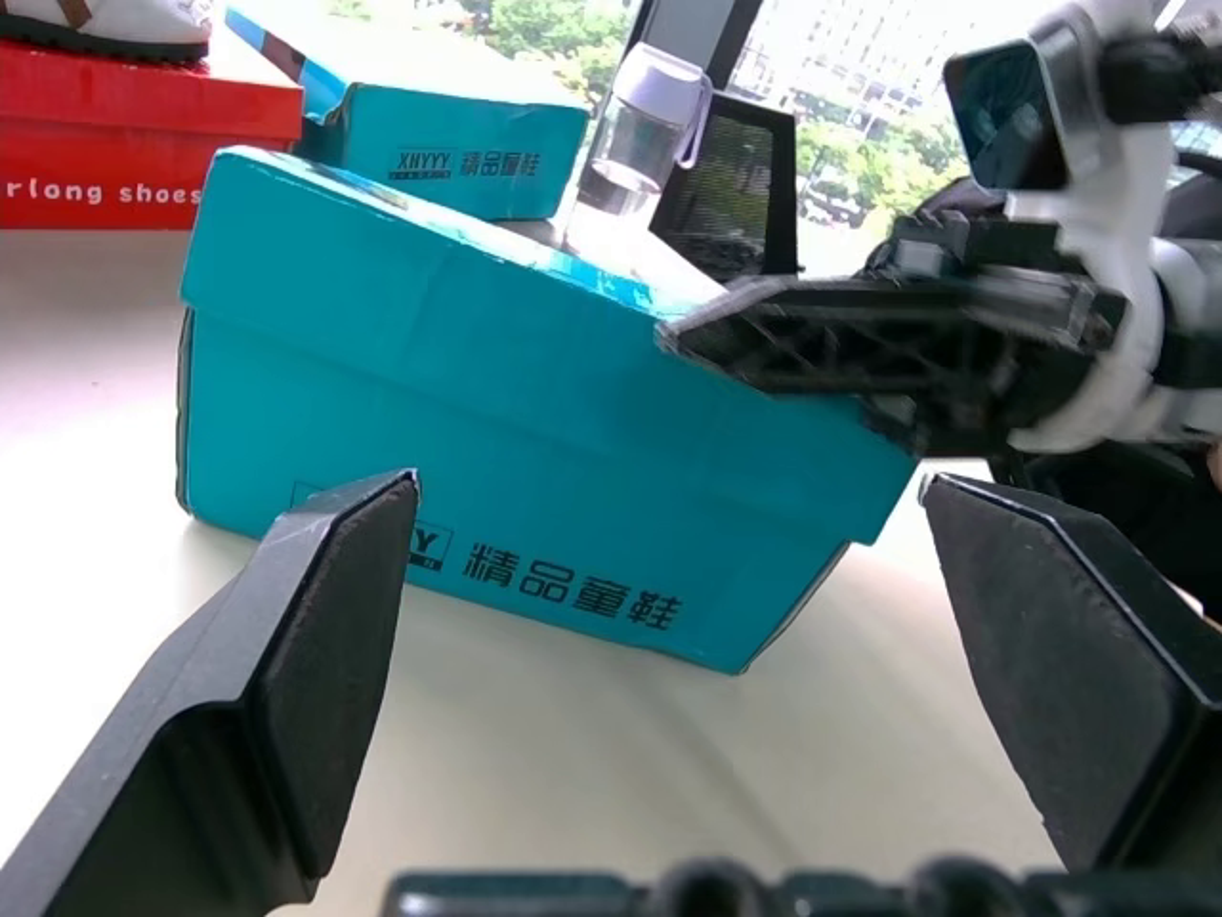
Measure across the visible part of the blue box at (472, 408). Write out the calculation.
True span ≈ 19.2 cm
Edges: (187, 321), (877, 532)
Span in the image = sqrt((877 - 187)^2 + (532 - 321)^2) = 722 px
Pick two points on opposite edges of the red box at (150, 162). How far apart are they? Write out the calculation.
True span ≈ 6.5 cm
Edges: (150, 65), (150, 228)
Span in the image = 228 - 65 = 163 px
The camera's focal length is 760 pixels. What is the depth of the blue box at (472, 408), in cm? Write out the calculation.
Depth = focal length * true span / span in the image = 760 * 19.2 / 722 = 20.2 cm
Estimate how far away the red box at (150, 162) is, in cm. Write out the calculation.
Depth = focal length * true span / span in the image = 760 * 6.5 / 163 = 30.3 cm
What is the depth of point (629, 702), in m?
0.242
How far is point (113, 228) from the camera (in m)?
0.305
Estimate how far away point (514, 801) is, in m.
0.201
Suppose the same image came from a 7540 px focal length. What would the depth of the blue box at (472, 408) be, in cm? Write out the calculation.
Depth = focal length * true span / span in the image = 7540 * 19.2 / 722 = 200.5 cm
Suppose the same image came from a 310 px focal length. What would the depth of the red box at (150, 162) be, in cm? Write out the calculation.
Depth = focal length * true span / span in the image = 310 * 6.5 / 163 = 12.4 cm
